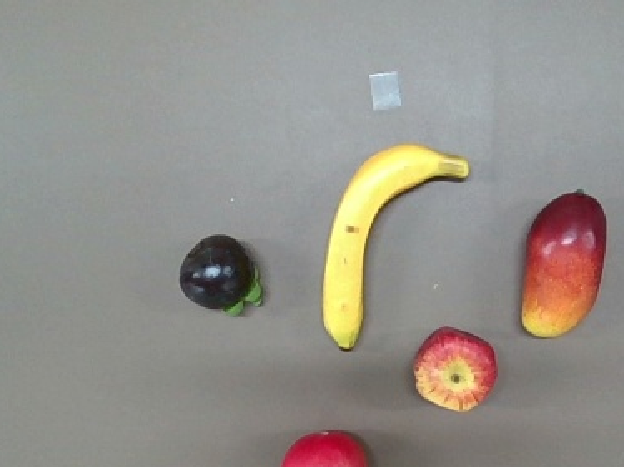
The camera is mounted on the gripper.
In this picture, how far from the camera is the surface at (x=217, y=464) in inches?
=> It's about 23.4 in away.
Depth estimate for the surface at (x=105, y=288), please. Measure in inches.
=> Roughly 23.8 in from the viewpoint.
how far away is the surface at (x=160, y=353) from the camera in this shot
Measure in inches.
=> It's about 23.6 in away.
